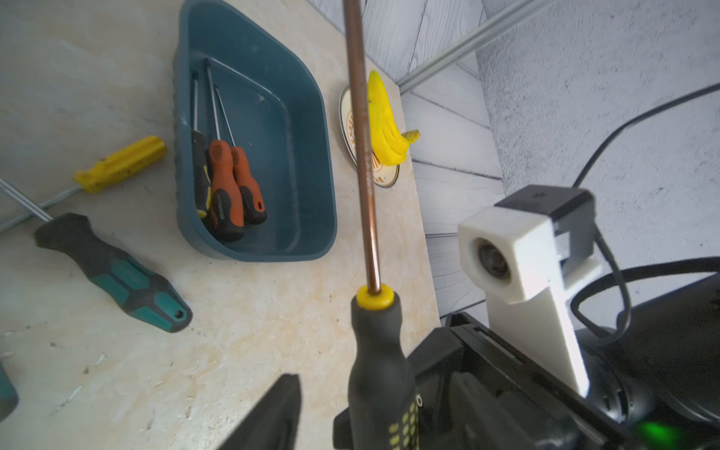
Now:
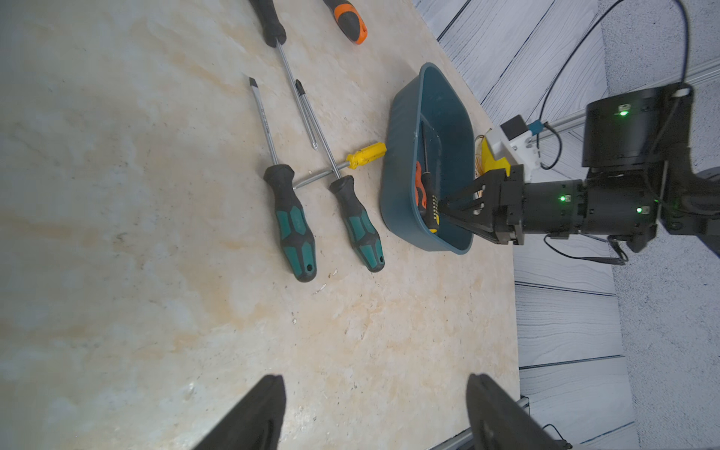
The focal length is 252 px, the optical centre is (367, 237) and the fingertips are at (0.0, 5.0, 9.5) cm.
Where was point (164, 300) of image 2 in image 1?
out of view
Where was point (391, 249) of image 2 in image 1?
[222, 277]
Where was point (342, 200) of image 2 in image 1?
[72, 255]
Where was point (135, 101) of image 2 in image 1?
out of view
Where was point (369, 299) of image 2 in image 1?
[191, 360]
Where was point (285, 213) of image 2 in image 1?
out of view
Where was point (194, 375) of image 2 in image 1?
out of view
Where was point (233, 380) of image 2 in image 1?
out of view
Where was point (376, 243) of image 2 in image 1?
[156, 299]
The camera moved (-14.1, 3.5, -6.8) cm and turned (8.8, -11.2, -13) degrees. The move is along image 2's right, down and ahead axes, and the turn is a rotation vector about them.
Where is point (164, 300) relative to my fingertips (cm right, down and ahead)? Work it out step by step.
Same point in image 1: out of view, so can't triangulate
Depth: about 17.1 cm
Right of the camera: about -13.8 cm
Down from the camera: about 4.0 cm
From the fingertips = (right, down, depth) - fingertips = (-13.8, 4.0, 17.1) - (0.0, 5.0, 9.5) = (-13.8, -1.0, 7.6) cm
Would the fingertips close on that exact spot? no
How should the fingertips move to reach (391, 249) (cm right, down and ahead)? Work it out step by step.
Same point in image 1: (222, 277)
Lens distortion: small
With the camera's turn undone = (222, 277) rotated by (-8.8, 11.2, 13) degrees = (270, 286)
Disparity in x = 270 - 391 = -121 px
Pixels from centre = 270 - 367 = -97 px
Depth = (focal length * move right - pixels from centre * move ahead) / disparity = (252 * (-14.1) - (-97) * (-6.8)) / (-121) = (-3553.2 - 659.6) / (-121) = -4212.8 / (-121) = 34.8 cm
Right of the camera = (x - centre x) * depth / focal length = (391 - 367) * 34.8 / 252 = 3.3 cm
Down from the camera = (y - centre y) * depth / focal length = (249 - 237) * 34.8 / 252 = 1.7 cm
From the fingertips = (right, down, depth) - fingertips = (3.3, 1.7, 34.8) - (0.0, 5.0, 9.5) = (3.3, -3.3, 25.3) cm
Would the fingertips close on that exact spot? no
